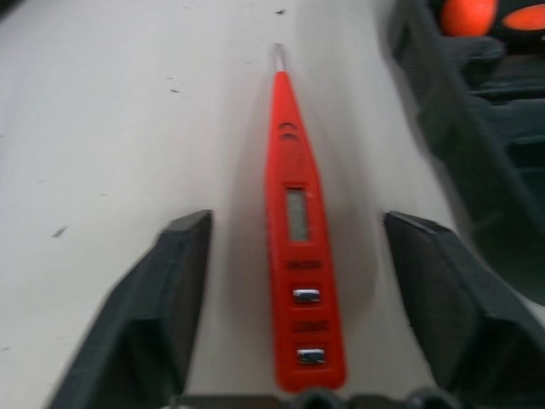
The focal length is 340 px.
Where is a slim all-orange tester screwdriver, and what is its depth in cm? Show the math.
Position in the image: (295, 256)
Edges: (267, 231), (327, 226)
Apparent size = √((327 - 267)² + (231 - 226)²) = 60 px
Real size ≈ 1.6 cm
Depth = focal length · real size / apparent size = 340 · 1.6 / 60 = 9.1 cm
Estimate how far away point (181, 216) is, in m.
0.101
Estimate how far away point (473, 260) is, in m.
0.069
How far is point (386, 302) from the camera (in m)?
0.095
